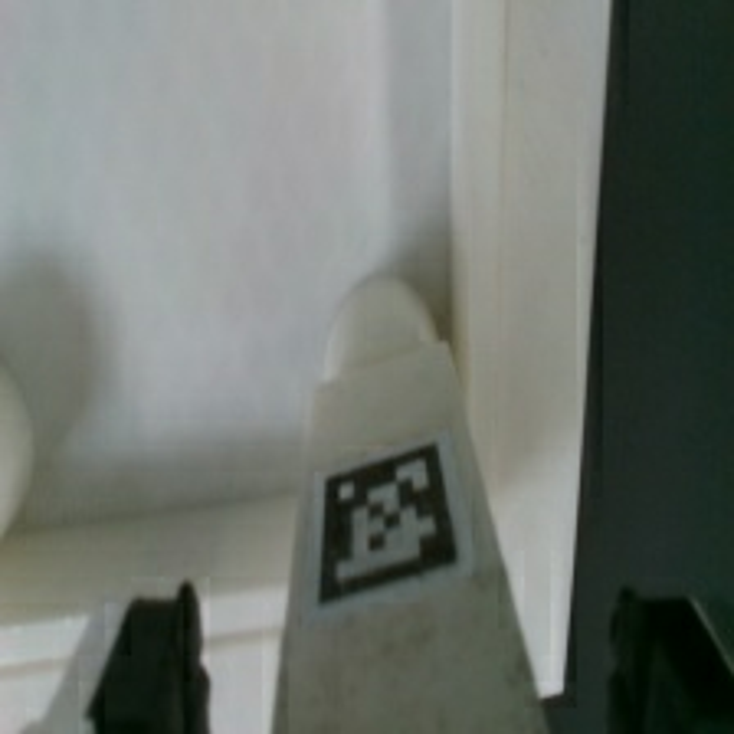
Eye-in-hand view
closer to viewer the spot at <132, 237> vs the leg at pixel <394, 476>: the leg at pixel <394, 476>
the leg at pixel <394, 476> distance from the spot at <620, 496>: 4.0 inches
larger camera distance the spot at <617, 539> or the spot at <424, 689>: the spot at <617, 539>
the spot at <620, 496> distance from lens: 6.3 inches
